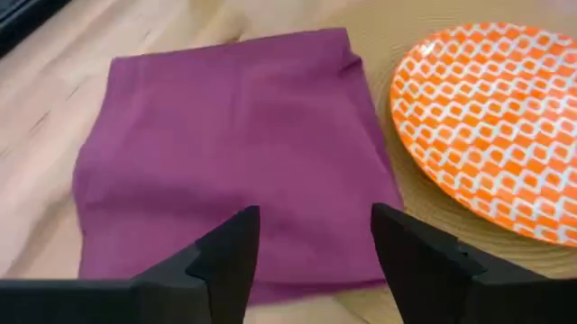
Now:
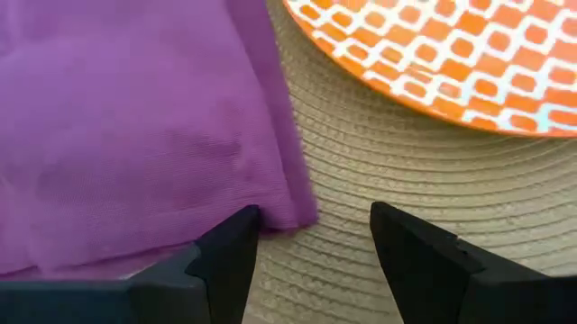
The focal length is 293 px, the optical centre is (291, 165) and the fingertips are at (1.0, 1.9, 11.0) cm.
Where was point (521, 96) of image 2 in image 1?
[547, 218]
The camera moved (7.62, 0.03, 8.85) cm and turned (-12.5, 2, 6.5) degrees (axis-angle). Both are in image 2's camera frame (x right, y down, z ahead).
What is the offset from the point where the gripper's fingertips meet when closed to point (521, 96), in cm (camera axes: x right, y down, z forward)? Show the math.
In image 1: (547, 218)
Lens distortion: small
Without the rotation = (547, 218) rotated by (12.5, -2, -6.5) degrees = (529, 125)
Shift in y = 125 - 96 = 29 px
Pixels from centre = 125 - 165 = -40 px
Depth = (focal length * move down - pixels from centre * move ahead) / shift = (293 * 0.03 - (-40) * 8.85) / 29 = (8.79 - (-354)) / 29 = 362.79 / 29 = 12.5 cm
Right of the camera ≈ 10.0 cm
Down from the camera ≈ -3.0 cm
Offset = (right, down, depth) - fingertips = (10.0, -3.0, 12.5) - (1.0, 1.9, 11.0) = (9.0, -4.9, 1.5) cm
Between the fingers? no
